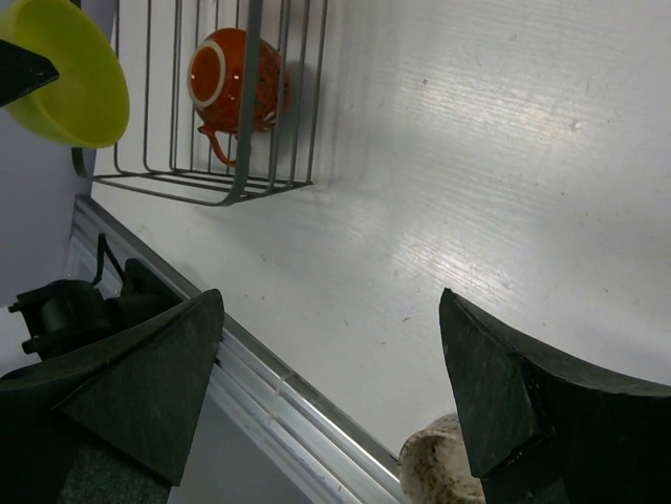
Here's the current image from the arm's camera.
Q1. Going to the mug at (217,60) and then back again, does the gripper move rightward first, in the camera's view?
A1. no

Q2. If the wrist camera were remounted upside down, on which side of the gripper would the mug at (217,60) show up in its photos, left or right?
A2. right

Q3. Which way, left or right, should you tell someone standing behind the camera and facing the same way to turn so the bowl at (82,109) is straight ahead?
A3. left

